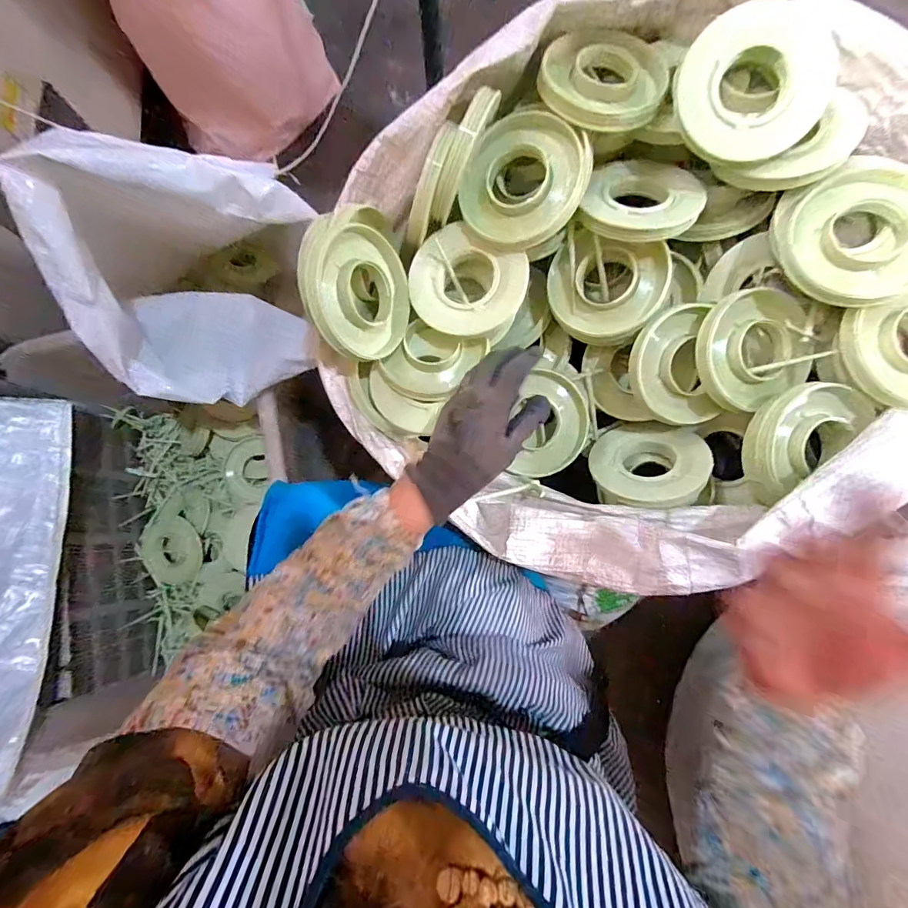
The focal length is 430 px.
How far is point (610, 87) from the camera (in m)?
0.434
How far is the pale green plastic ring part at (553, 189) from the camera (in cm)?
45.0
